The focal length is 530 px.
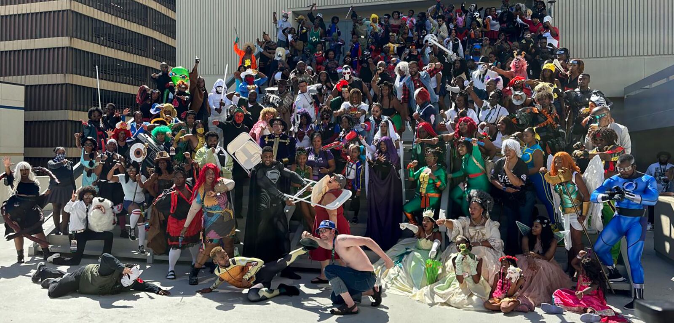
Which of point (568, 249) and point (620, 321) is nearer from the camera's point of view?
point (620, 321)

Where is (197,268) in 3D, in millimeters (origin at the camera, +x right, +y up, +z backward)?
(-1931, -1490, -7348)

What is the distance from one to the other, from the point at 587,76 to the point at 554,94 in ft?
2.29

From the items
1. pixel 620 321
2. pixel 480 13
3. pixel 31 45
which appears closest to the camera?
pixel 620 321

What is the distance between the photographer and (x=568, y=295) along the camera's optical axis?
605 cm

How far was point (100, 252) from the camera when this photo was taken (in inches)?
344

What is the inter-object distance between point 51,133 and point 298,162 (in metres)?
30.3

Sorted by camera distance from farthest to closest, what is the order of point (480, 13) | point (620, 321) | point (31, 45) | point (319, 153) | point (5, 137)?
1. point (31, 45)
2. point (5, 137)
3. point (480, 13)
4. point (319, 153)
5. point (620, 321)

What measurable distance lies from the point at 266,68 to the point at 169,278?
8459 mm

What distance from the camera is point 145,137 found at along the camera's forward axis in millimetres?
9367

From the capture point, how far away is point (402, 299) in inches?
257

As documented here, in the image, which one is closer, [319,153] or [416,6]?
[319,153]

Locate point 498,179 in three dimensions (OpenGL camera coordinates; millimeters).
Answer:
(2227, -243, -7285)

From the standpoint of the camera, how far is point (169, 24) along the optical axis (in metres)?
43.1

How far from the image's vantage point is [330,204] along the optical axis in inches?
277

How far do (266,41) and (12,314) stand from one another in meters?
10.6

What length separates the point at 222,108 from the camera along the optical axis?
11.6m

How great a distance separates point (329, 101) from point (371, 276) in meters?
4.88

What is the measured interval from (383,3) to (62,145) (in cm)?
2466

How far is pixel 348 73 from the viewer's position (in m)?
11.1

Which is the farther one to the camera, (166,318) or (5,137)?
(5,137)

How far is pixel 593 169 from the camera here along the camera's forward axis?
668 centimetres

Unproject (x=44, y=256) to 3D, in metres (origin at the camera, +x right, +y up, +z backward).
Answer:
(-4.86, -1.58, -8.82)
